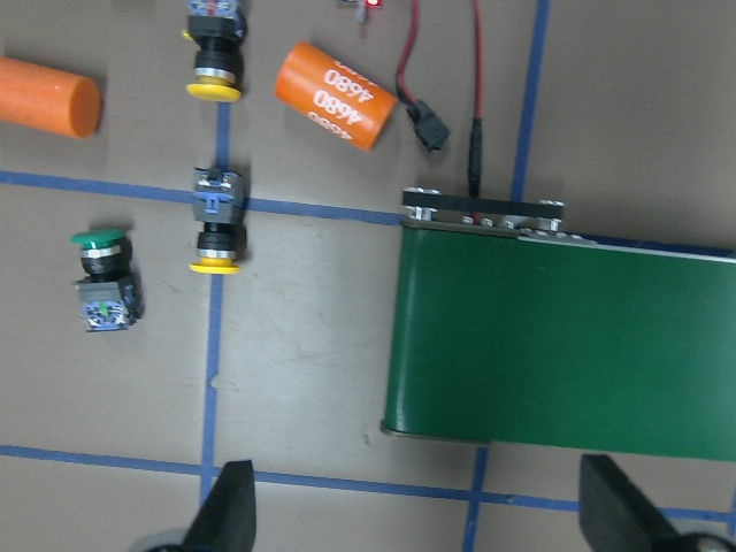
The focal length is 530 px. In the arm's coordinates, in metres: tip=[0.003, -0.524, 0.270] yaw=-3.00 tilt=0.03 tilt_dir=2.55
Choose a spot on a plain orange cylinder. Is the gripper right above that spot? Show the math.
Plain orange cylinder: at (41, 98)
Where the gripper would land: (382, 302)
Error right in the image ≈ -0.238 m
Error up in the image ≈ 0.159 m
Image right, in the arm's axes = (cos(yaw), sin(yaw)) = (cos(-3.00), sin(-3.00)) = (-0.990, -0.141)
Image up, in the arm's axes = (-sin(yaw), cos(yaw)) = (0.141, -0.990)
Move = error right * image right + error up * image up = -0.238 * (-0.990, -0.141) + 0.159 * (0.141, -0.990) = (0.258, -0.124) m
Target = tip + move = (0.003, -0.524) + (0.258, -0.124) = (0.261, -0.648) m
Distance to move = sqrt(0.258^2 + (-0.124)^2) = 0.286 m
Lined up (within 0.02 m)? 0.286 >= 0.02, so no
